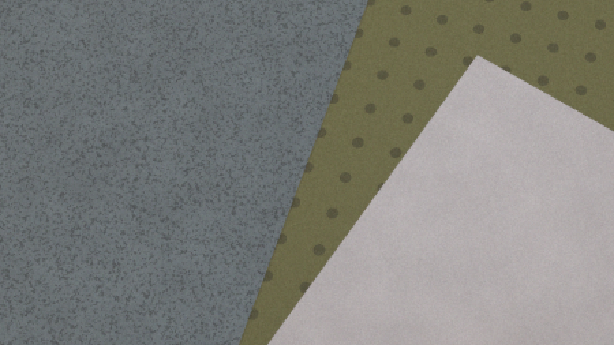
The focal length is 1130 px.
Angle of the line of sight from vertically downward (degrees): 25°
